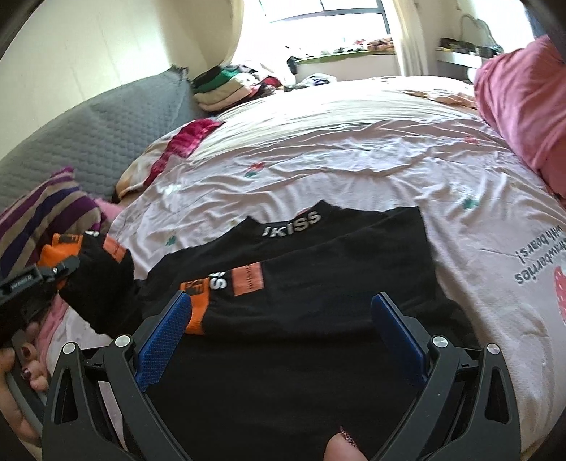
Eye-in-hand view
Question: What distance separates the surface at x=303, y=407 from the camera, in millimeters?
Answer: Around 154 mm.

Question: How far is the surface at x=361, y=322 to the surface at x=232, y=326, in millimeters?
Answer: Around 139 mm.

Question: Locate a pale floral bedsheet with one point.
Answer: x=355, y=150

